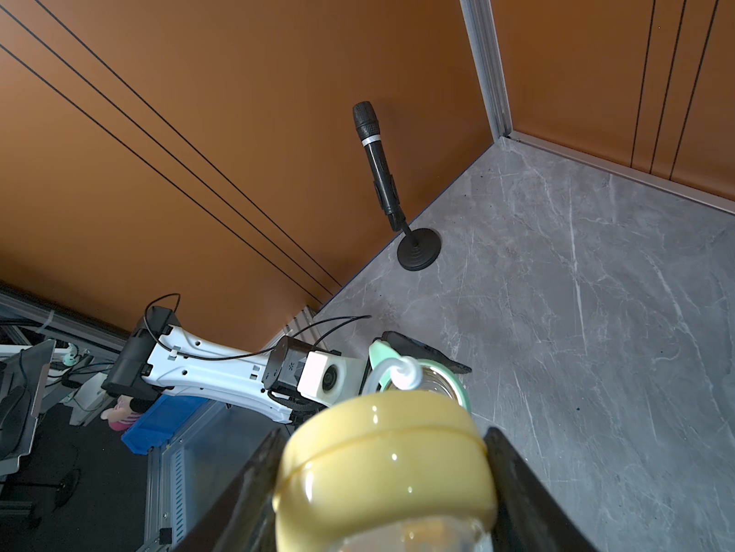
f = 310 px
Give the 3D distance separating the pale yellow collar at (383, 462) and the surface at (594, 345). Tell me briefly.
~0.557 meters
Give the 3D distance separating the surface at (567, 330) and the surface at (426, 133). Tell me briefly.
~0.525 meters
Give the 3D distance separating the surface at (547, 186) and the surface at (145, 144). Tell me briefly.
~0.796 meters
